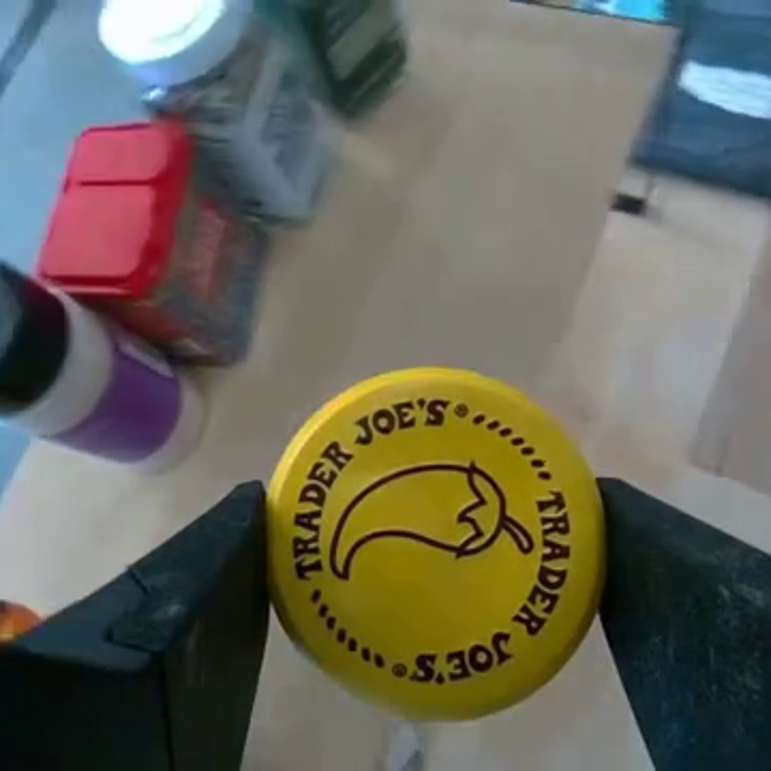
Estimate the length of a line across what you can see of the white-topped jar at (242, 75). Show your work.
Physical size ≈ 4.2 cm
Edge pixels: (189, 126), (279, 41)
Size in pixels = √((279 - 189)² + (126 - 41)²) = 124 px
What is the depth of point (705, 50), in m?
0.43
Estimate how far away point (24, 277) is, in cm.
20.3
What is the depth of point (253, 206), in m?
0.27
